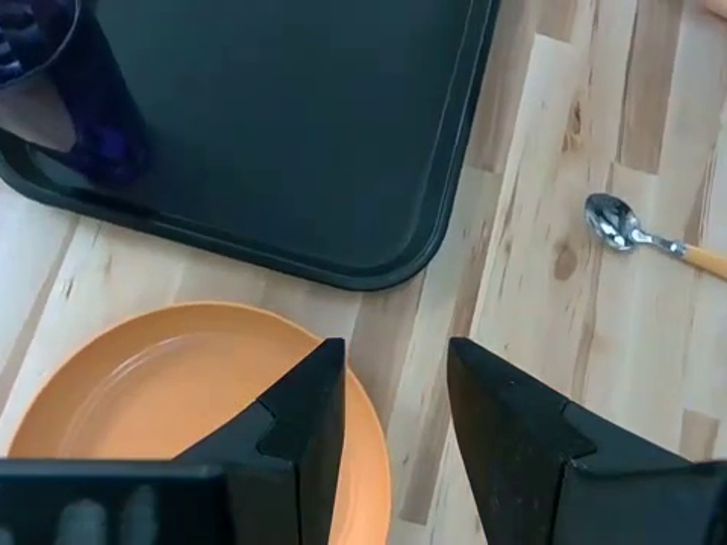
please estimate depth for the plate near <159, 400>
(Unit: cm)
34.5 centimetres
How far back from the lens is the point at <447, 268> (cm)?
39.2 centimetres
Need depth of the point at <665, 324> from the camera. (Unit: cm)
40.3 centimetres
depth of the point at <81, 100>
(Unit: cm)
26.5 centimetres
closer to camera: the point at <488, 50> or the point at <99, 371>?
The point at <99, 371>
